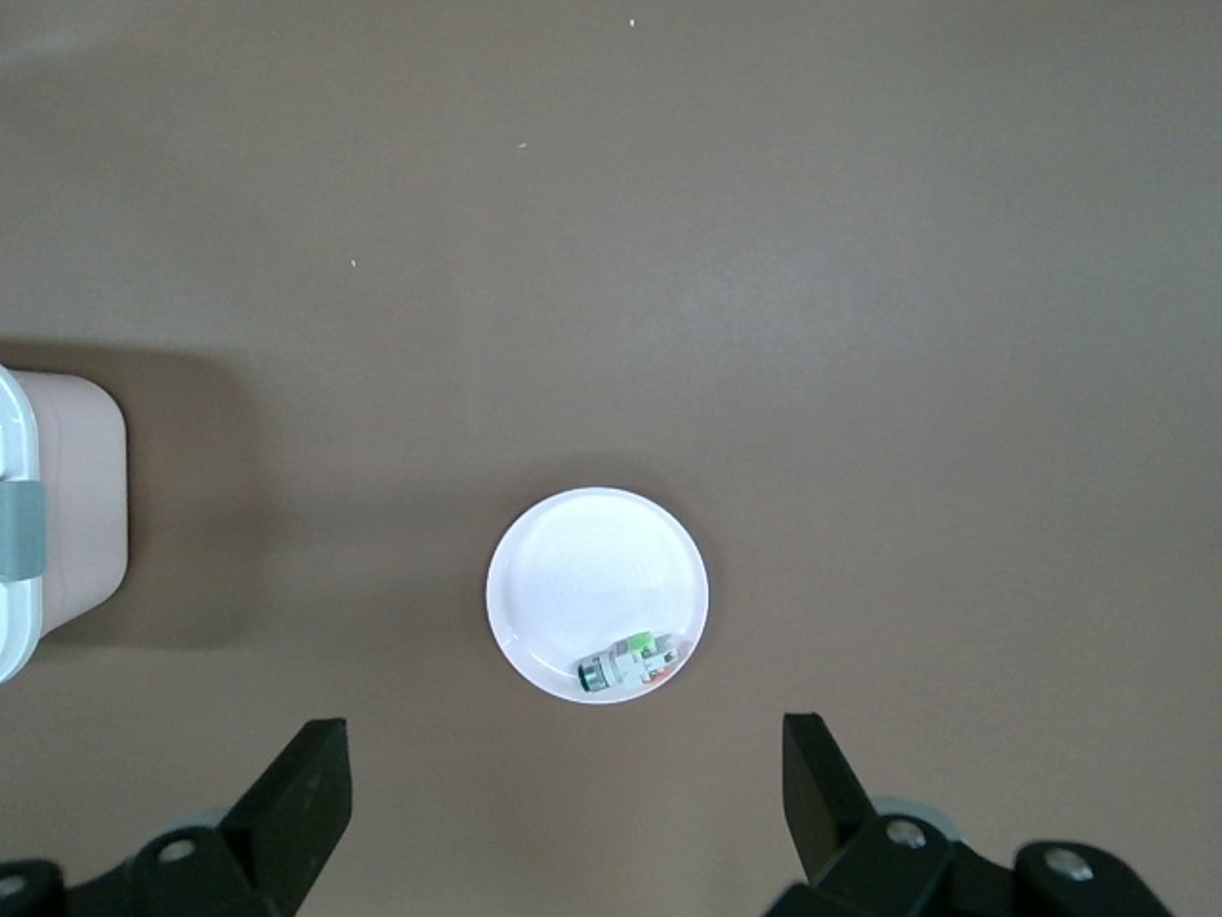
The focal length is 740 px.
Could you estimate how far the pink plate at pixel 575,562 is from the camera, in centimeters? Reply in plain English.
The pink plate at pixel 575,562 is at a depth of 62.4 cm.

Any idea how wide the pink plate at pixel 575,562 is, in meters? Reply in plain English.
Measured across, the pink plate at pixel 575,562 comes to 0.186 m.

